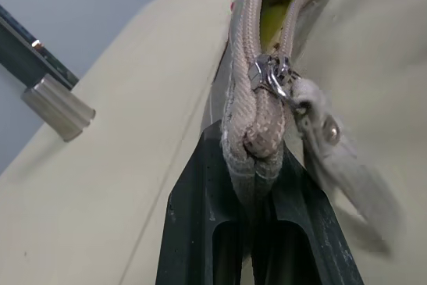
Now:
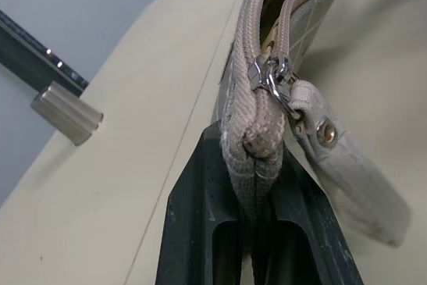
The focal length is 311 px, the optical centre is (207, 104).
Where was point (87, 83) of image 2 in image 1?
[76, 78]
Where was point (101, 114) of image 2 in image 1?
[94, 110]
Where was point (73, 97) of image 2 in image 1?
[66, 92]
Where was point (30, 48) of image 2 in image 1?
[23, 42]
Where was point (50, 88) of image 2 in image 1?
[43, 81]
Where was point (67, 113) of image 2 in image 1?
[58, 107]
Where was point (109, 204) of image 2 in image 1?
[98, 199]
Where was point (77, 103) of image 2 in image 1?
[70, 98]
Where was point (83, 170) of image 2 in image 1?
[72, 165]
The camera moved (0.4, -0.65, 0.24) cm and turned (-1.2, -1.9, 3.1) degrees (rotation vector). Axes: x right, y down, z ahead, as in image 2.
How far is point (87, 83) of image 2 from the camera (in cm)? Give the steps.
Match in image 1: (76, 78)
Lens distortion: small
With the camera's turn undone = (76, 78) rotated by (1.2, 1.9, -3.1) degrees = (86, 79)
Disparity in y = 79 - 83 = -4 px, too small to triangulate
Depth ≈ 86.0 cm
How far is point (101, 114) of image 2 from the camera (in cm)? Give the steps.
Match in image 1: (94, 110)
Lens distortion: small
With the camera's turn undone = (94, 110) rotated by (1.2, 1.9, -3.1) degrees = (106, 109)
Disparity in x = 106 - 101 = 5 px, too small to triangulate
Depth ≈ 46.2 cm
